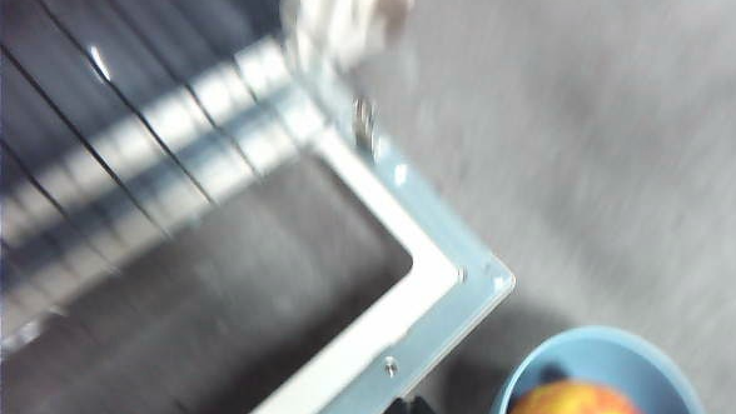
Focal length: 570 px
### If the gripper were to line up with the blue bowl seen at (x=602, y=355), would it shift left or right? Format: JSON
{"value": "right"}

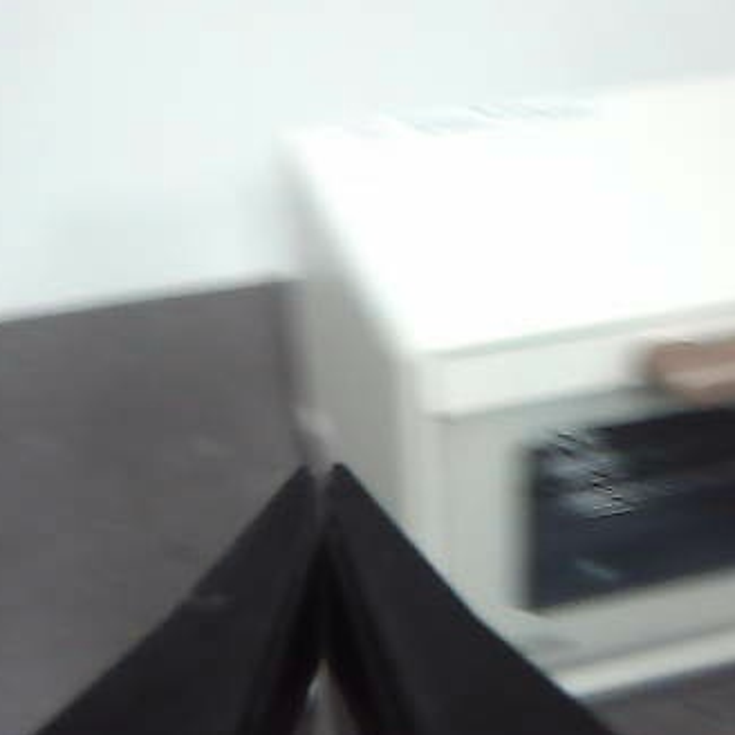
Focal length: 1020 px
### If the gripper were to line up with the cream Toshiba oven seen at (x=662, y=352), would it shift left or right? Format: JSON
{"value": "right"}

